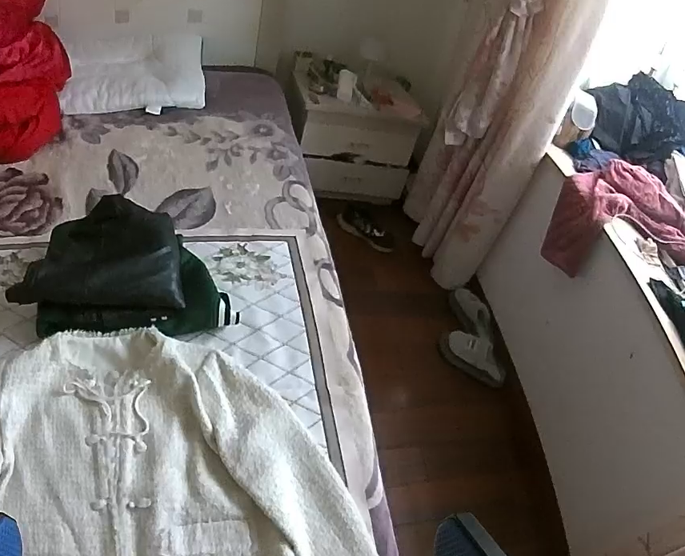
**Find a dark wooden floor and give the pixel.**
(441, 424)

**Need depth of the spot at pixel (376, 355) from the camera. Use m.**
around 2.63 metres

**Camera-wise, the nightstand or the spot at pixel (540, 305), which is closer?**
the spot at pixel (540, 305)

